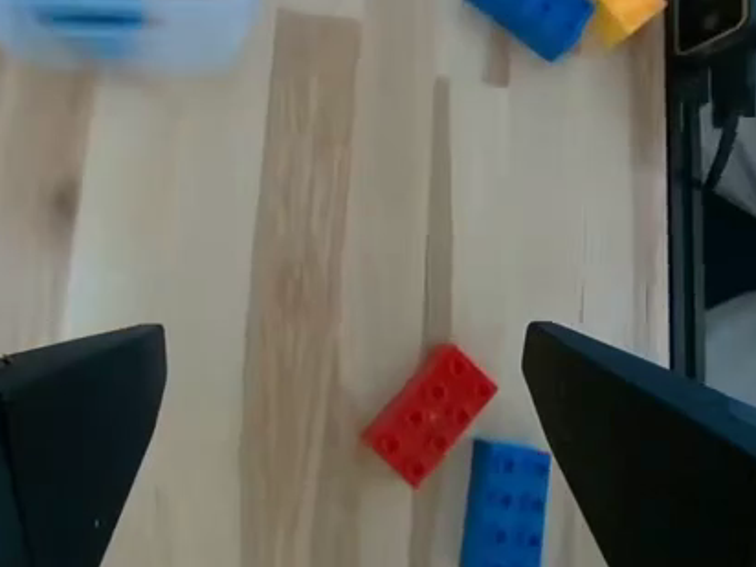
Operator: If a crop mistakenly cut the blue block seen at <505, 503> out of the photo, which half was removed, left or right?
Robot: right
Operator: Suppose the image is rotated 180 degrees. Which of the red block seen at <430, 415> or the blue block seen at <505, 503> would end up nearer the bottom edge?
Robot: the red block
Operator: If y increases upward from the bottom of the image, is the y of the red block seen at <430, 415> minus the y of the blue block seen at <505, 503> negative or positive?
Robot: positive
